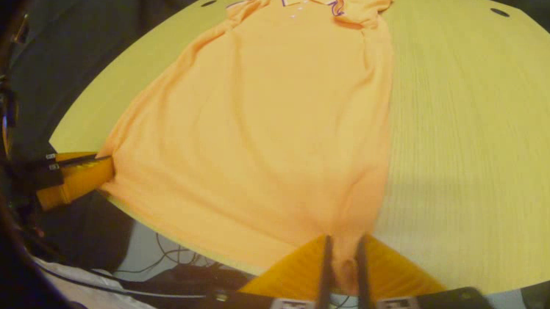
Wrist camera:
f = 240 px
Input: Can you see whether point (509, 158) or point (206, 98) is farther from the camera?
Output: point (206, 98)
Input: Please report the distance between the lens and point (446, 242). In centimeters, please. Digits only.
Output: 11.9
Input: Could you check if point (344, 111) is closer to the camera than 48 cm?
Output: yes
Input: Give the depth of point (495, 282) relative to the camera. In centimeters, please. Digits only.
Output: 8.5
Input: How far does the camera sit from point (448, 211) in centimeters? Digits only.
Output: 13.0
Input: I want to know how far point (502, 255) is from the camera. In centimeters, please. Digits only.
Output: 9.3
